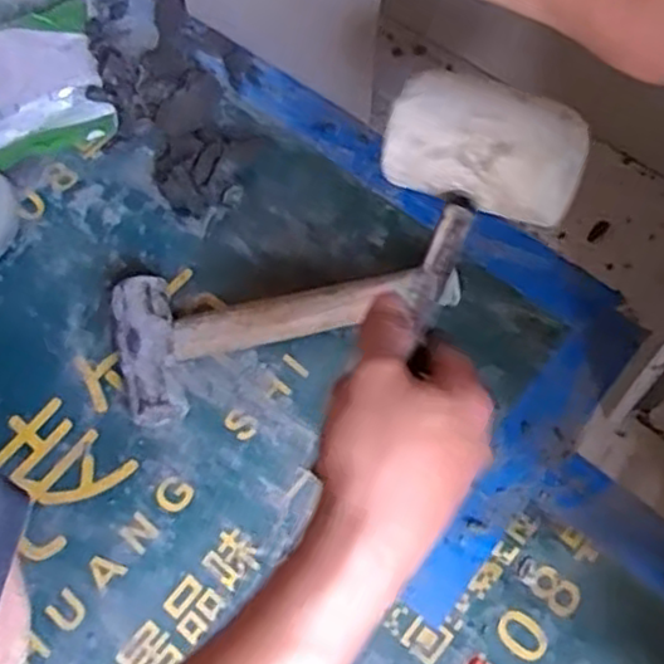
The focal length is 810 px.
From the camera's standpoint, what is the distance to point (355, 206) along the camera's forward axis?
641mm

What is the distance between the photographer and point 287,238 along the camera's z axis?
2.084 ft

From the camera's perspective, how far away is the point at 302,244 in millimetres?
631

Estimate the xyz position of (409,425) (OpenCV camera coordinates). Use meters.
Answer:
(0.032, 0.039, 0.342)

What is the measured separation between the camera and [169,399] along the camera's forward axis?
0.557m

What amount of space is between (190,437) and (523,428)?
23.2cm

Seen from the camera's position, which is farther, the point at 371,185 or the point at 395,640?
the point at 371,185

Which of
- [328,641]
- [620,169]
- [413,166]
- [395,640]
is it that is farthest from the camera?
[620,169]

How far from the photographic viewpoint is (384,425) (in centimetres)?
34.1

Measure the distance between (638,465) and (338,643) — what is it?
12.55 inches

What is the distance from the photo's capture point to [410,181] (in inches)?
17.19

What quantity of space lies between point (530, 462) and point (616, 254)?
7.04 inches

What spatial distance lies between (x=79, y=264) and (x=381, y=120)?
276 mm

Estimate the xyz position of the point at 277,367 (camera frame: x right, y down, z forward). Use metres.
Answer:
(-0.040, 0.026, 0.597)

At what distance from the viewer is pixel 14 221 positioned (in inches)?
25.65

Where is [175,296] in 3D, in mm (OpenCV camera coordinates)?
(-118, -28, 619)

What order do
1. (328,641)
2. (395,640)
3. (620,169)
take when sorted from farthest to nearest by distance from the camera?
1. (620,169)
2. (395,640)
3. (328,641)

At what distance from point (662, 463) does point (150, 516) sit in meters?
0.347

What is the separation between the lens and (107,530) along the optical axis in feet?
1.843

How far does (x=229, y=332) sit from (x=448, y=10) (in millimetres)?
326

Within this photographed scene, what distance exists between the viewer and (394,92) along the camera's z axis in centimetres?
69.2

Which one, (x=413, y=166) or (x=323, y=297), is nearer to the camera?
(x=413, y=166)

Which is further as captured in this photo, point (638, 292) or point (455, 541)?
point (638, 292)
